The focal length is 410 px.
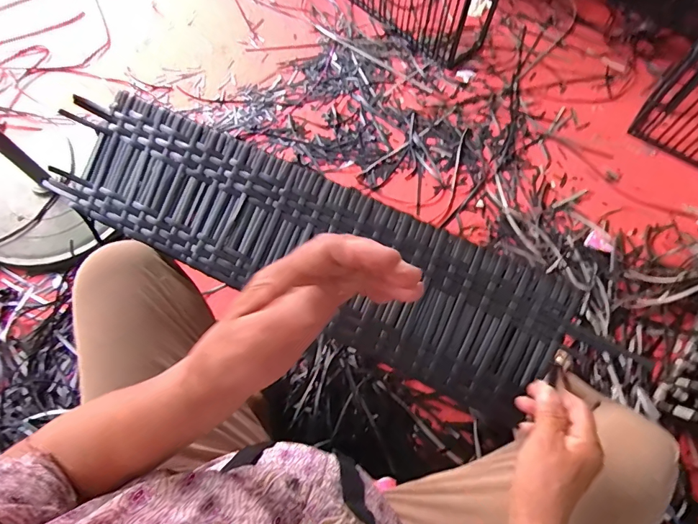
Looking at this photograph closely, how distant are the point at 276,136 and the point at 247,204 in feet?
2.536

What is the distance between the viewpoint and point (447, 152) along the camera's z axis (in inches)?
49.37

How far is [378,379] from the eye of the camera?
0.927 meters

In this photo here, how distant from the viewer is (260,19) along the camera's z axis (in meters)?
1.523

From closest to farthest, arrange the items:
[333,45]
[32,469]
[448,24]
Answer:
[32,469], [448,24], [333,45]

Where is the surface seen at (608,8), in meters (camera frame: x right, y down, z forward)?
(1.016, -0.991, 1.617)

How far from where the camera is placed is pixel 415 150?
4.112ft

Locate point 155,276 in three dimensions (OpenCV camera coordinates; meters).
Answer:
(-0.258, 0.019, 0.552)

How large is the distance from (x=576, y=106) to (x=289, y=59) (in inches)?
38.56

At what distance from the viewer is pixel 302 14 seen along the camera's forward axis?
1.541 meters

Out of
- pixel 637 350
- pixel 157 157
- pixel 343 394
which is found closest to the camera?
pixel 157 157

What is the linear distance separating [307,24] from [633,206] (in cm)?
125.1

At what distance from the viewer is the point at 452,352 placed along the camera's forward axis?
1.672 ft

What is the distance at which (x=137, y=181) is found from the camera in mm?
590

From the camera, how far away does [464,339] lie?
1.669 feet

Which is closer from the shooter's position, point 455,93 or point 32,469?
point 32,469

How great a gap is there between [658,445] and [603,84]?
4.548 ft

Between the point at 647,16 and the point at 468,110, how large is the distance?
2.976ft

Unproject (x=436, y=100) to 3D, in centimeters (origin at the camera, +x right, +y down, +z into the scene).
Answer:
(28.8, -53.2, 135.9)

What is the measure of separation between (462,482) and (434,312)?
0.683ft

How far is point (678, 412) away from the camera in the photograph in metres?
0.844

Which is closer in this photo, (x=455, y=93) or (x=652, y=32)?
(x=455, y=93)

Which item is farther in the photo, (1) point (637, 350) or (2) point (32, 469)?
(1) point (637, 350)
